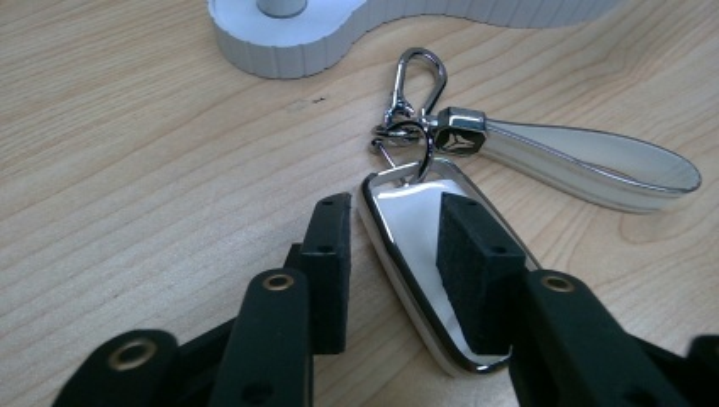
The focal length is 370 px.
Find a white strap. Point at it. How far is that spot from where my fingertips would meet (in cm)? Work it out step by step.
Where the fingertips would meet: pixel (391, 228), depth ≈ 11.4 cm
White strap: pixel (614, 170), depth ≈ 13.7 cm
Ahead = object depth − fingertip depth = 13.7 − 11.4 = 2.3 cm
Right of the fingertips ≈ 8.6 cm
Down from the fingertips ≈ -2.0 cm
Straight-line distance = √(ahead² + right² + down²) = √(2.3² + 8.6² + (-2.0)²) = 9.1 cm
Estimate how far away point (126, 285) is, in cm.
11.1
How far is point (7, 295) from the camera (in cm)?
10.7
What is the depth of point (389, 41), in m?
0.16
